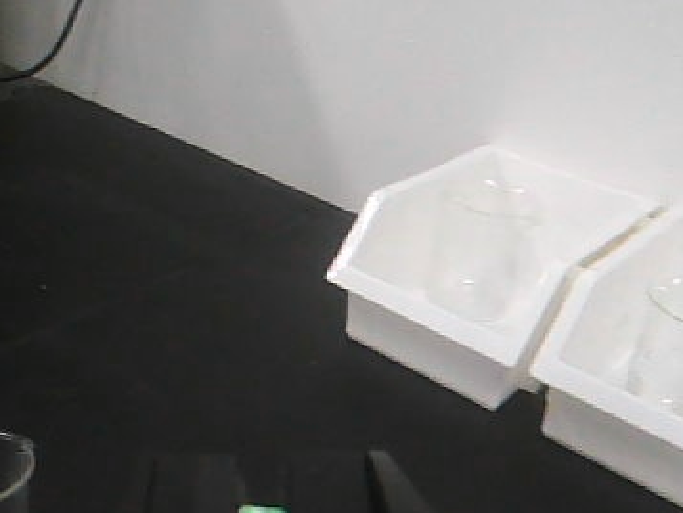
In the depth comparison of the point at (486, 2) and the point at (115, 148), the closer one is the point at (486, 2).
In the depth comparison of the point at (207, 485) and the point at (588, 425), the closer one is the point at (207, 485).
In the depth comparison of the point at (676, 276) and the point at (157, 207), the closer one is the point at (676, 276).
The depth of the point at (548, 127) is 82 cm.
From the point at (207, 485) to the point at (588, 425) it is 56 cm.
